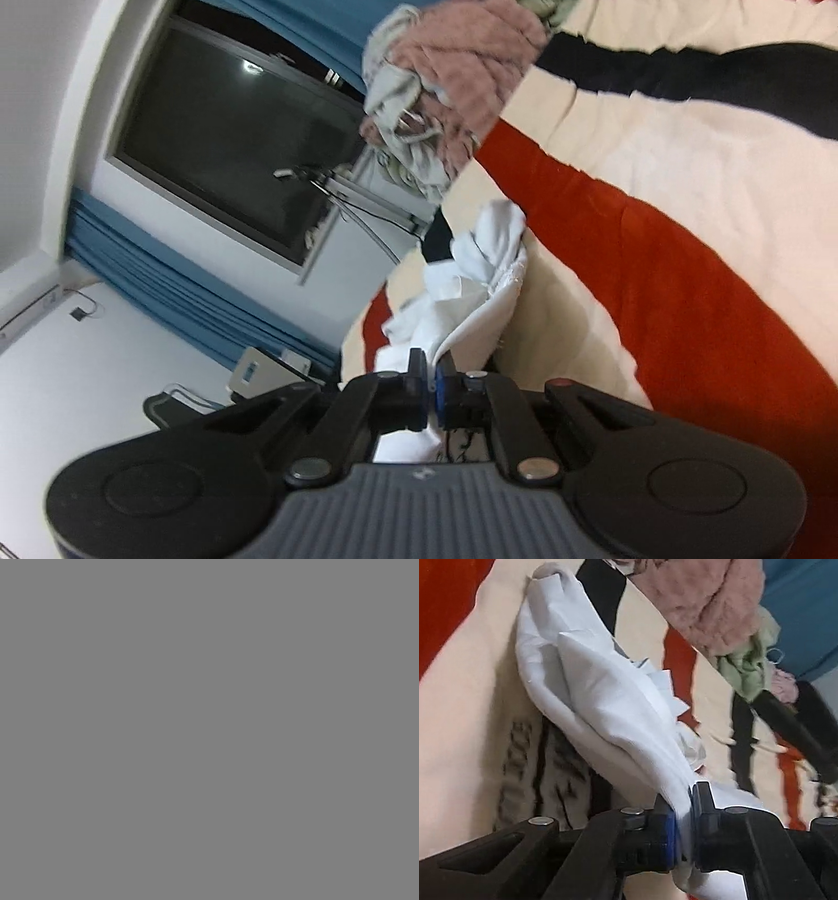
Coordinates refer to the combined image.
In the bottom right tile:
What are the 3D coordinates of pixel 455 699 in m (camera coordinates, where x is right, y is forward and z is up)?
(-0.116, 0.261, 0.018)

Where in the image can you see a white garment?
(591, 660)

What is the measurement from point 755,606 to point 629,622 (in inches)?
36.46

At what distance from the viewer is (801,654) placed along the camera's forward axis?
2.07m

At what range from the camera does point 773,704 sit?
1.42 meters

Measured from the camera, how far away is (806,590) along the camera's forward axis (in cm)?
182.0

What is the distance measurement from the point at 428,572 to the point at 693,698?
468mm

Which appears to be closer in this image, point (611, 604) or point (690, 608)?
point (611, 604)

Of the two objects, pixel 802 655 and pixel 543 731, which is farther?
pixel 802 655

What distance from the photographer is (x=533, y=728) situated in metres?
0.30

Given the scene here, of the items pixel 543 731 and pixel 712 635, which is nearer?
pixel 543 731

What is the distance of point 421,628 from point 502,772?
115 mm

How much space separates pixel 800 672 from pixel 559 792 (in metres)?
2.14

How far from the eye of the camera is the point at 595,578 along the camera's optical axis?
22.99 inches

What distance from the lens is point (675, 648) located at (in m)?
0.70

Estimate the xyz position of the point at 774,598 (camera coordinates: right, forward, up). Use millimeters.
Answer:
(697, 1852, 630)

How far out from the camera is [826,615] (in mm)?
1916

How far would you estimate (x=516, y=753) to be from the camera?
0.28 m
